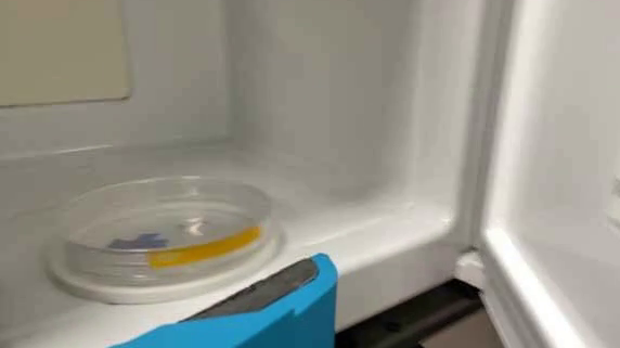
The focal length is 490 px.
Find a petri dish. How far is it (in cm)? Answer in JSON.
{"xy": [165, 239], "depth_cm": 23.0}
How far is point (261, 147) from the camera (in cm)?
39.9
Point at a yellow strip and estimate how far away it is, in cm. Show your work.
Location: (193, 253)
Opposite edges: (148, 262), (259, 235)
Span in pixels = √((259 - 148)² + (262 - 235)²) = 114 px
Real span ≈ 4.6 cm
Depth = focal length · real span / span in pixels = 490 · 4.6 / 114 = 19.8 cm
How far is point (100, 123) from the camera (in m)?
0.370
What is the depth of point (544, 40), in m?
0.204
